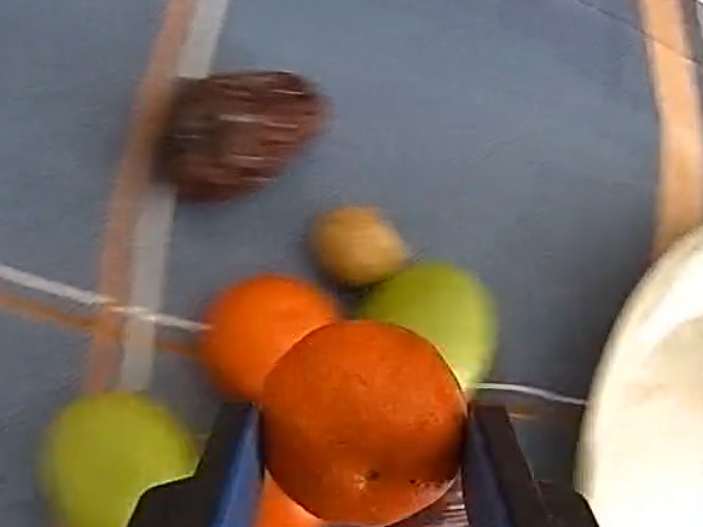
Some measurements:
If the small brown fruit seen at (x=356, y=243) is to end up where the dark wrinkled fruit seen at (x=239, y=134) is now, must it go right or left in the camera view? left
Tapping the small brown fruit seen at (x=356, y=243) on its right side as the camera sees it: will that move the small brown fruit seen at (x=356, y=243) away from the dark wrinkled fruit seen at (x=239, y=134)? no
